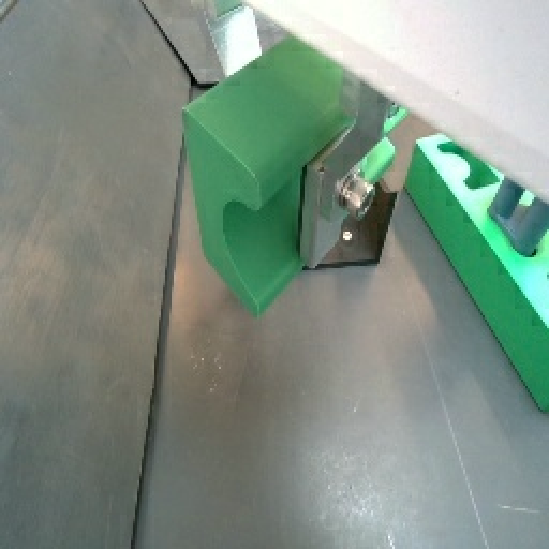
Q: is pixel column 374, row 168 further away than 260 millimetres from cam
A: no
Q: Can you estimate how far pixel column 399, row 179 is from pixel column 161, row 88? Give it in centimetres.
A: 33.6 centimetres
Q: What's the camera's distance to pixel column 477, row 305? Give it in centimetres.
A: 32.9 centimetres
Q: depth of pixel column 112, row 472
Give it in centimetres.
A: 23.7 centimetres
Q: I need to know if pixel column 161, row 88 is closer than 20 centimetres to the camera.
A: no
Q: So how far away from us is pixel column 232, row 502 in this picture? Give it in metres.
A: 0.249 metres
